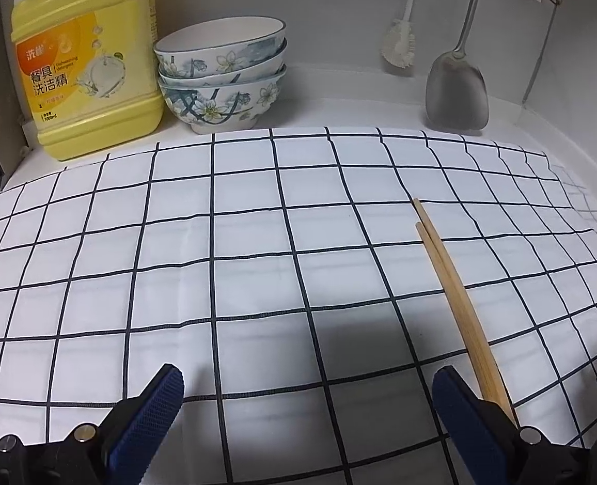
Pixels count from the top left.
what's the real distance the hanging metal spatula at (457, 89) to the hanging white brush at (398, 45)
I need it in cm. 9.0
Need to know how much deeper the counter at (359, 112) is than the spot at pixel (495, 273). I need it in cm. 15.8
Is the camera closer to the checked cloth at (205, 254) than to the hanging white brush at (398, 45)? True or false? True.
How far from the camera would you say the hanging metal spatula at (457, 89) is, in cm? 28.7
Let me know the depth of the spot at pixel (240, 424). I need it in cm. 11.3
